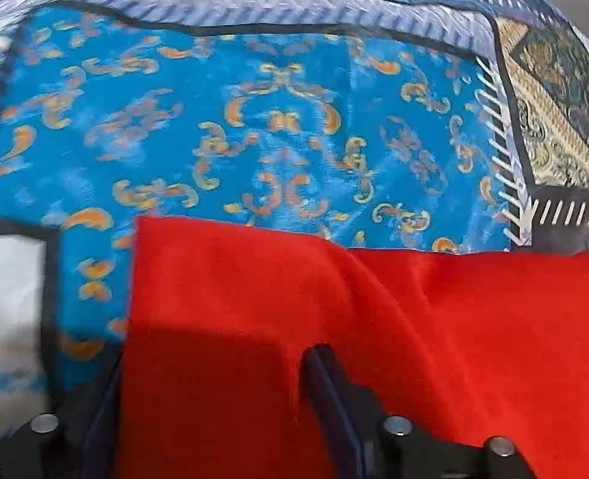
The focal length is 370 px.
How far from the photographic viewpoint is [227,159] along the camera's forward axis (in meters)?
0.155

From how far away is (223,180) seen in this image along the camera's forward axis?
0.498 feet

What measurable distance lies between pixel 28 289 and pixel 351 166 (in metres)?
0.144

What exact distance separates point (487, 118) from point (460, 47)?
0.045 metres

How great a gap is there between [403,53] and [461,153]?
6.1 cm

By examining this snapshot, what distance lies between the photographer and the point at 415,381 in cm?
10.1

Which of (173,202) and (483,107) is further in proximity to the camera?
(483,107)

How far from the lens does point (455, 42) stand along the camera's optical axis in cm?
18.8

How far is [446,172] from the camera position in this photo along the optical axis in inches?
7.26

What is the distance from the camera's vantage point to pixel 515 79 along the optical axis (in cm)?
19.3

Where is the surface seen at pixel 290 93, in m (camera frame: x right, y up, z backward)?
(0.000, 0.070, -0.171)

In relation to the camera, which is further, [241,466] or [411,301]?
[411,301]

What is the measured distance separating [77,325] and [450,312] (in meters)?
0.125

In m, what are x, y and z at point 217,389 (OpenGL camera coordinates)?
(-0.019, -0.039, -0.090)

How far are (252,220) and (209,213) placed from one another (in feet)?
0.062

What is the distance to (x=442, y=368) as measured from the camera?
0.104m

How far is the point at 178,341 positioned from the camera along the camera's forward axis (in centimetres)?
9.2

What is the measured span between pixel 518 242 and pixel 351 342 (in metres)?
0.134

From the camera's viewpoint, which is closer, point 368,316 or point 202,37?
point 368,316

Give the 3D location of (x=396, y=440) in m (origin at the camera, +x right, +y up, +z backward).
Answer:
(0.023, -0.042, -0.069)

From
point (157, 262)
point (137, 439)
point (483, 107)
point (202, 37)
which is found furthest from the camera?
point (483, 107)

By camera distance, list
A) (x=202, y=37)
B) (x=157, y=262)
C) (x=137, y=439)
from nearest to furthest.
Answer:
(x=137, y=439) < (x=157, y=262) < (x=202, y=37)

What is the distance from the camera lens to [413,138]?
181 mm
